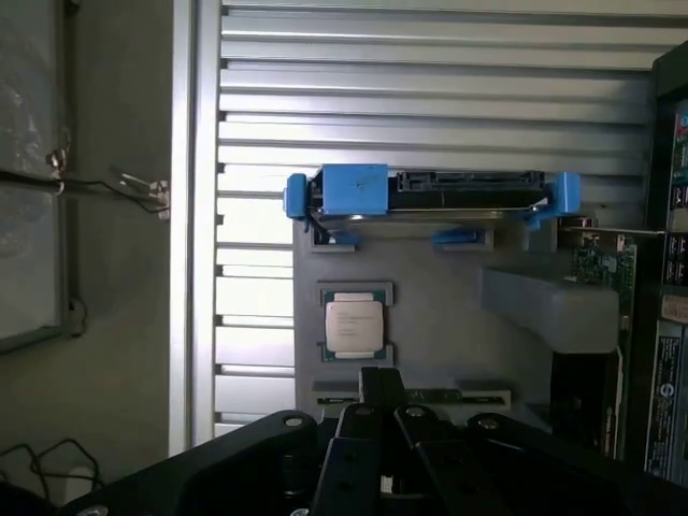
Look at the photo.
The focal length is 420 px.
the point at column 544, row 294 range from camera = 20.4 centimeters
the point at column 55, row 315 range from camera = 106.9 centimeters
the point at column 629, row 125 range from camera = 32.2 centimeters
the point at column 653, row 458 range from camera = 31.5 centimeters
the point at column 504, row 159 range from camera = 32.5 centimeters
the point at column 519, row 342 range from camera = 32.2 centimeters
